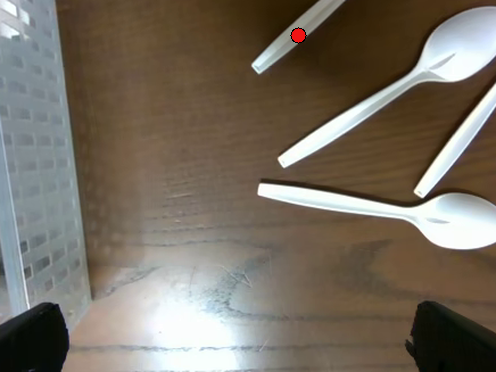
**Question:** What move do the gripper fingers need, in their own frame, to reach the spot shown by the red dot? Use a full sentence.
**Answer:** The gripper-frame move from the fingertips to the spot shown by the red dot is 0.041 meters right, 0.067 meters up and 0.184 meters forward.

